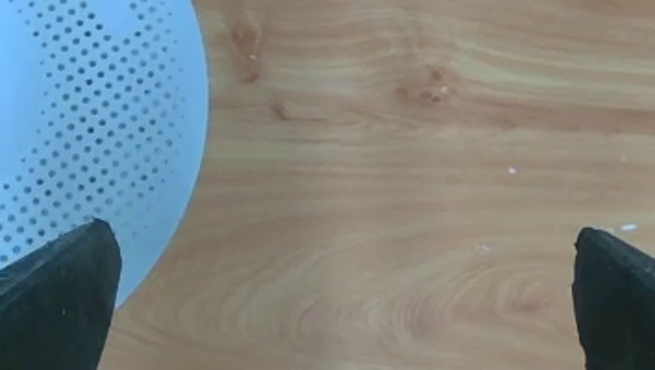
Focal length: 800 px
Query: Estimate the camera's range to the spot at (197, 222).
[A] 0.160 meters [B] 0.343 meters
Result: B
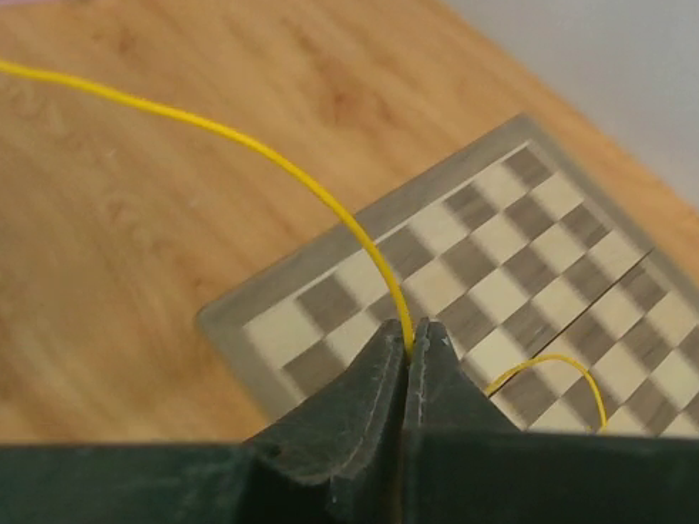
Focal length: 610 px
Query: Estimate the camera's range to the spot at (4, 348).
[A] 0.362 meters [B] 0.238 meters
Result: A
